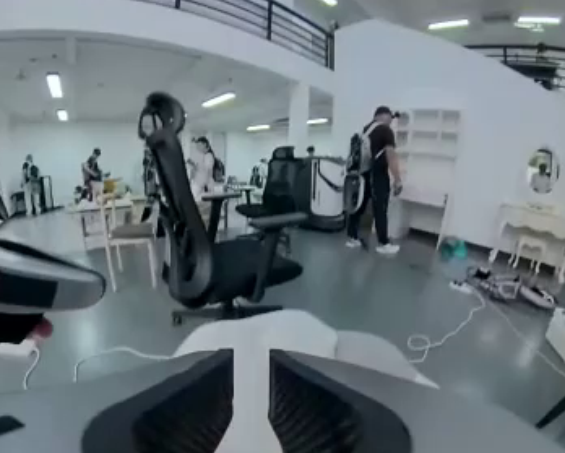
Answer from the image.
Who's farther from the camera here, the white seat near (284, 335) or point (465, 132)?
Point (465, 132).
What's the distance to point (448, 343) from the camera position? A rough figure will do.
127 centimetres.
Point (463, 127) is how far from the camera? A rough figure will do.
292 centimetres.
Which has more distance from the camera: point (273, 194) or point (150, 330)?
Point (273, 194).
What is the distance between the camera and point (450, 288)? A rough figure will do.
198 centimetres.
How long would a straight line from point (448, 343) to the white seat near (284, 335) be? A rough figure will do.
127 centimetres.
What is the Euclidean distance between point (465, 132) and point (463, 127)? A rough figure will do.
7 centimetres.
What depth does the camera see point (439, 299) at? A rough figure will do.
179 centimetres.
